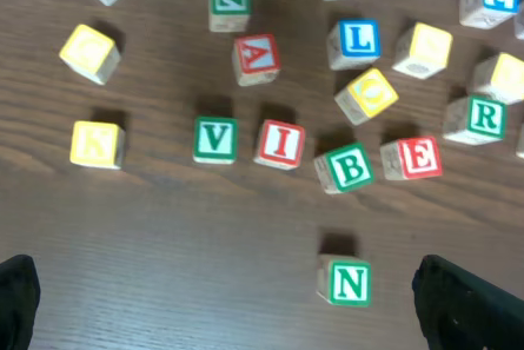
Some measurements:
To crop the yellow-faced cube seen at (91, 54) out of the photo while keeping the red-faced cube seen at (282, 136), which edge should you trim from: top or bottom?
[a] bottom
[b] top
b
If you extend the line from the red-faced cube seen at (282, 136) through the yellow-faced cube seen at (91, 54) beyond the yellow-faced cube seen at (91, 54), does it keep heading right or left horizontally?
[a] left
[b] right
a
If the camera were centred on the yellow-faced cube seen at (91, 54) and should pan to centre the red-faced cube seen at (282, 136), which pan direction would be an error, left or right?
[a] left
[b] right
a
